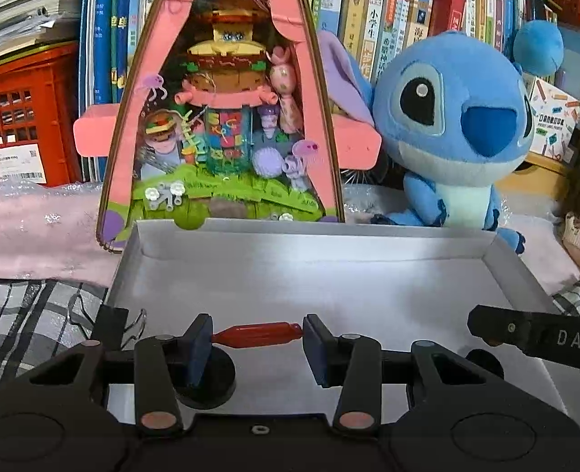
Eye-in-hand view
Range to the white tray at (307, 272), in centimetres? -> 22.2 centimetres
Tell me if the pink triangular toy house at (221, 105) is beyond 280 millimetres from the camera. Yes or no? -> No
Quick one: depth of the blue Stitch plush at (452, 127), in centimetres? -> 20.1 centimetres
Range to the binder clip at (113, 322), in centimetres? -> 13.8 centimetres
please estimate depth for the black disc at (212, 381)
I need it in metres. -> 0.147 metres
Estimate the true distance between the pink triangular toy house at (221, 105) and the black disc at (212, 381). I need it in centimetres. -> 15.4 centimetres
